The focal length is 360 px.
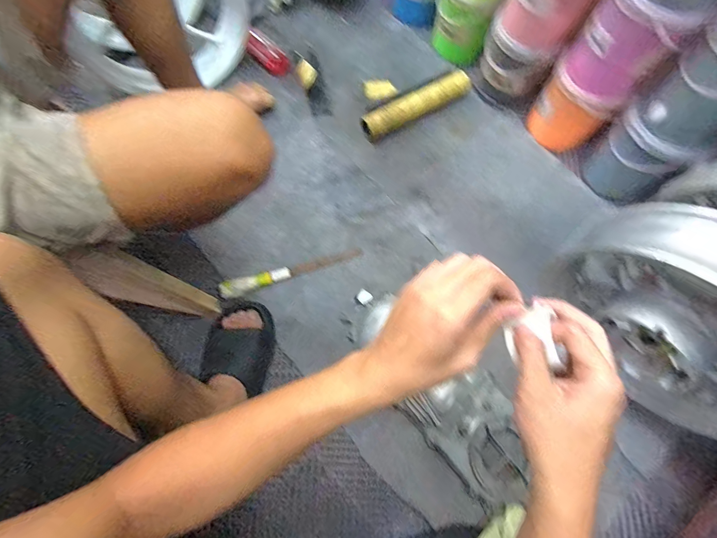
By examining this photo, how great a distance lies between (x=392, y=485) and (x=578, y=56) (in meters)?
0.866

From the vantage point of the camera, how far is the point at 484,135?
877 mm

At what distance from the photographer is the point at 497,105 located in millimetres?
906

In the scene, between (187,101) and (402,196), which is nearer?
(187,101)

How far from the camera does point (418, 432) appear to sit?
2.165 feet

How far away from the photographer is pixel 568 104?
765mm

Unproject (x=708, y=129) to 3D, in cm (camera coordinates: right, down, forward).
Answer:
(61.2, -24.4, 63.0)

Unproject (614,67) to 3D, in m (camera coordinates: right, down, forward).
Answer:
(0.467, -0.368, 0.657)

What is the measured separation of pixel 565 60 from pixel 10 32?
2.835 feet

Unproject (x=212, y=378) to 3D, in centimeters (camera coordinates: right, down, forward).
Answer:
(-25.6, 19.2, 63.2)

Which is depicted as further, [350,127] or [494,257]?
[350,127]

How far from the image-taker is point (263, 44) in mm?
880

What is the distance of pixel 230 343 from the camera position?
0.684 meters

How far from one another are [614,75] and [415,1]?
0.516 meters

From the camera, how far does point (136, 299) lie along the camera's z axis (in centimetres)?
56.6

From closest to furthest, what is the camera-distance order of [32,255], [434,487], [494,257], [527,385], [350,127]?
1. [527,385]
2. [32,255]
3. [434,487]
4. [494,257]
5. [350,127]

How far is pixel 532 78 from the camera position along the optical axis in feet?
2.605

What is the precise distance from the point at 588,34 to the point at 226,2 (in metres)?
0.771

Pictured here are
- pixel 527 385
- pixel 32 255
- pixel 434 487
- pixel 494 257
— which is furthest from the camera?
pixel 494 257

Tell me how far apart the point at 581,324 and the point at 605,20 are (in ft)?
2.002

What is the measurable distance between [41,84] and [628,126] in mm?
993

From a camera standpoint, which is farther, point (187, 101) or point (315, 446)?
point (315, 446)

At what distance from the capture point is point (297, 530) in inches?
24.76
